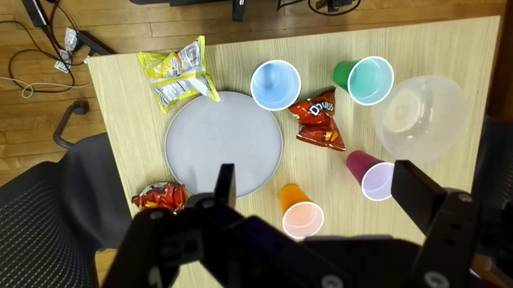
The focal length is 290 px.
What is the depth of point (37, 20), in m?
1.19
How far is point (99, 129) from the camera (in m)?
1.40
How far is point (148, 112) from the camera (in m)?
0.64
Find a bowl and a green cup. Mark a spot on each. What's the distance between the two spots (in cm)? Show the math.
Bowl: pixel (441, 112), depth ≈ 72.1 cm
Green cup: pixel (368, 80), depth ≈ 61.2 cm
Offset across the image ≈ 22.4 cm
Depth offset = 72.1 - 61.2 = 10.9 cm
Total distance = sqrt(offset across the image^2 + depth offset^2) = sqrt(22.4^2 + 10.9^2) = 24.9 cm
